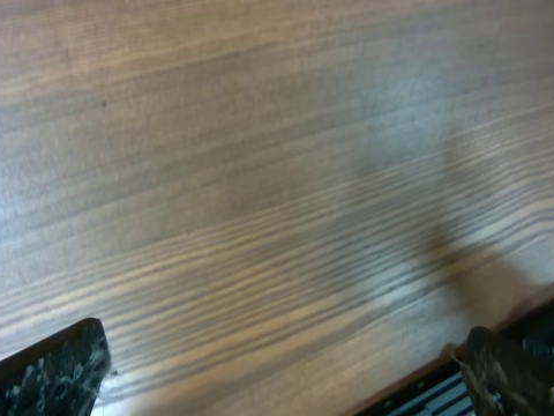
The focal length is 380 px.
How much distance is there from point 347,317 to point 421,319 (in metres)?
0.09

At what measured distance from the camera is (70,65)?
10.16 inches

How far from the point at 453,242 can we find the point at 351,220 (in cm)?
12.1

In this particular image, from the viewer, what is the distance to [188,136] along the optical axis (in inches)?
11.28

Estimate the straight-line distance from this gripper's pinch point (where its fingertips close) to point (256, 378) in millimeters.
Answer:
261

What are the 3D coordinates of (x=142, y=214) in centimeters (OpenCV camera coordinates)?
(-10.0, 0.5, 28.3)

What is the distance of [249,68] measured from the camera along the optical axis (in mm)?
294

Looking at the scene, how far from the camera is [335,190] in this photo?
0.33m

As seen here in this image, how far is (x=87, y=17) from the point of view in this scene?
0.846 ft

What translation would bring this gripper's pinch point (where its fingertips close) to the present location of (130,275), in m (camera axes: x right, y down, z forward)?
(-0.113, 0.017, 0.191)

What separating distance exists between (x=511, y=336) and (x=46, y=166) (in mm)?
471

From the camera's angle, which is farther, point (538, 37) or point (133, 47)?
point (538, 37)

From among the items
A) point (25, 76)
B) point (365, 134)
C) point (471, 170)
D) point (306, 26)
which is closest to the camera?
point (25, 76)

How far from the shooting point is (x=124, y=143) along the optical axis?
0.898 ft

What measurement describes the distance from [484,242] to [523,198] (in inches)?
2.72

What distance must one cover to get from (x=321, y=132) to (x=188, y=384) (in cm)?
23.7

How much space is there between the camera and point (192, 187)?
0.958 ft

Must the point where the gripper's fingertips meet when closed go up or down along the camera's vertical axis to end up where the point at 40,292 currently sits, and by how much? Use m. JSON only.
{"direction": "down", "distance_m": 0.026}

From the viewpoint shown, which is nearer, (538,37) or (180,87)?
(180,87)

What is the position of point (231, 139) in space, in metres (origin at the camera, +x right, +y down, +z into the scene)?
(-0.036, -0.054, 0.296)

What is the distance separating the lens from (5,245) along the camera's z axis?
259mm

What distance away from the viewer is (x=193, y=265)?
0.30m

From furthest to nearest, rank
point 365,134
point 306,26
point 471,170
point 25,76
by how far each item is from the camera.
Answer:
point 471,170
point 365,134
point 306,26
point 25,76

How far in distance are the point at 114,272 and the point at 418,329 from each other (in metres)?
0.29

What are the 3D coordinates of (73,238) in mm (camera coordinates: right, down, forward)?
(-145, 22, 272)

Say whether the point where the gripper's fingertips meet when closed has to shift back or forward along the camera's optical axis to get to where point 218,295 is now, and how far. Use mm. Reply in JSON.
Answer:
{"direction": "forward", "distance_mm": 214}
